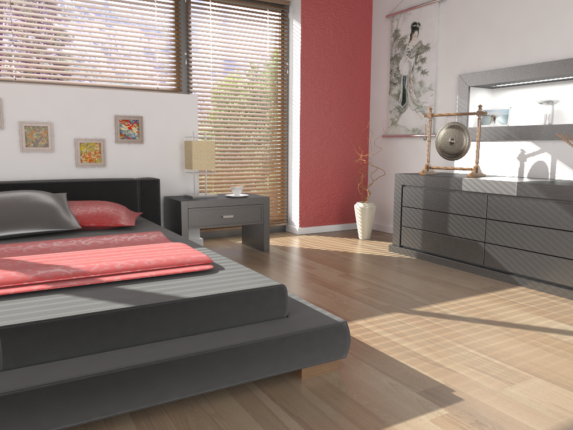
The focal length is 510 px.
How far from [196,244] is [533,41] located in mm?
2650

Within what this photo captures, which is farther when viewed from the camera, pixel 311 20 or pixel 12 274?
pixel 311 20

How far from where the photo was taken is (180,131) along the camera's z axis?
3.92 metres

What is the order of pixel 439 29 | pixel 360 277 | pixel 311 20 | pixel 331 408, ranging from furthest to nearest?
pixel 311 20 > pixel 439 29 > pixel 360 277 > pixel 331 408

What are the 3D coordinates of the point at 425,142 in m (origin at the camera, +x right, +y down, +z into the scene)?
(1.19, -0.62, 4.33)

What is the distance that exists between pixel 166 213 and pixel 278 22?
2.07 m

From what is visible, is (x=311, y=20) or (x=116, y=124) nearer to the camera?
(x=116, y=124)

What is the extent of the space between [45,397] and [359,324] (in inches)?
54.4

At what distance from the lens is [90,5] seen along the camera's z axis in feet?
12.3

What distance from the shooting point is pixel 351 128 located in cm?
485

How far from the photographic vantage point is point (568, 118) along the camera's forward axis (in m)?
3.50

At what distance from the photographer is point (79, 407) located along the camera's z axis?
4.49ft

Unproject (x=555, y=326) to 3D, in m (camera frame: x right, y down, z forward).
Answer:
(1.22, 0.51, 2.30)

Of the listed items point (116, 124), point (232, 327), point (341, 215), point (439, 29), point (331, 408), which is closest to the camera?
point (331, 408)

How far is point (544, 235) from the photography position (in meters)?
2.85

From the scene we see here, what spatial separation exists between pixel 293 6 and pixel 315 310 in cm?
342

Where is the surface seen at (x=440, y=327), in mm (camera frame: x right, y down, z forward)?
(693, 509, 2282)

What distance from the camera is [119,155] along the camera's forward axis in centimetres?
371

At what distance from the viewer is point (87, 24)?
381 centimetres

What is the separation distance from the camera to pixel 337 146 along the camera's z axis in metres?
4.80

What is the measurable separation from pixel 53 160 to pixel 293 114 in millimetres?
2099

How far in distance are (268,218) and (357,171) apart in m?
1.42

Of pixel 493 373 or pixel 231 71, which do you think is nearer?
pixel 493 373
